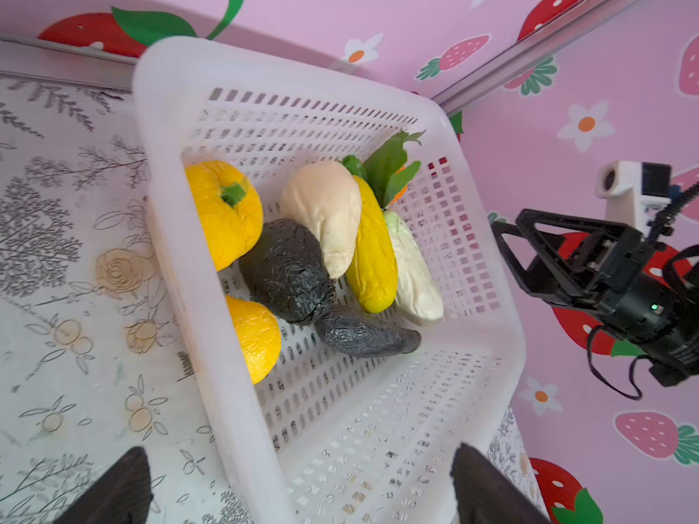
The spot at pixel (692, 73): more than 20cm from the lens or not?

yes

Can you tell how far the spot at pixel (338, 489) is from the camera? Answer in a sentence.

The camera sees the spot at pixel (338, 489) at a depth of 22.9cm.

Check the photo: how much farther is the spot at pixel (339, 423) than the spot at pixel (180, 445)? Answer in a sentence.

The additional distance from the camera to the spot at pixel (339, 423), beyond the spot at pixel (180, 445), is 9.0cm.

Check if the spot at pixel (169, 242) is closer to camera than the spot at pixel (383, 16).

yes

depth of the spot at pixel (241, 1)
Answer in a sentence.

The z-distance from the camera to the spot at pixel (241, 1) is 26.3cm.

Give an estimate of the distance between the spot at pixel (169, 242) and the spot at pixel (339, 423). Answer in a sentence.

Measured in 3D, the distance from the spot at pixel (169, 242) to the spot at pixel (339, 423) is 22.1cm.

